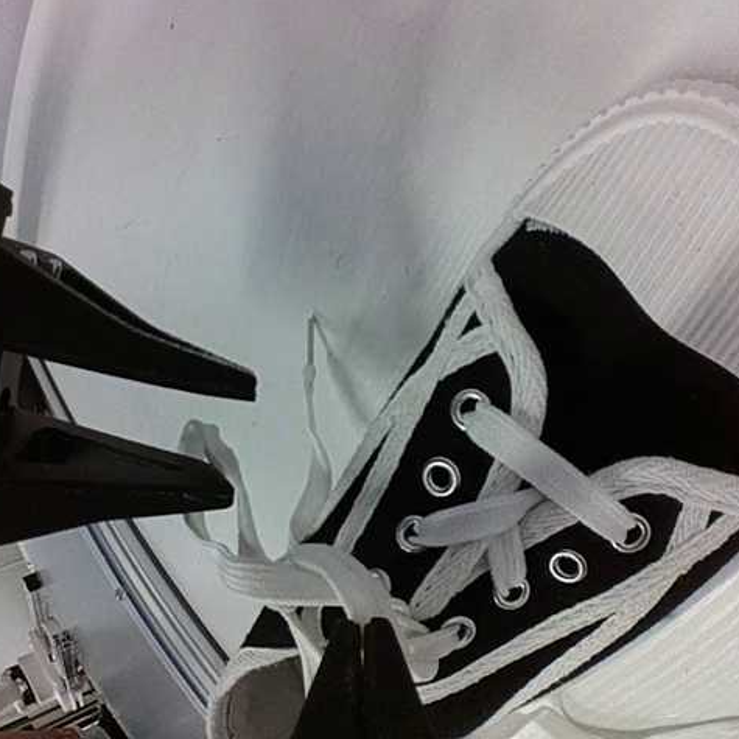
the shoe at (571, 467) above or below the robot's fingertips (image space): Above.
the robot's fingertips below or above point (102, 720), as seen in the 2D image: Above.
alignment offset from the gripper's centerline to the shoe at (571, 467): 4 centimetres right and 3 centimetres up.
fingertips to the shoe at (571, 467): 5 centimetres.
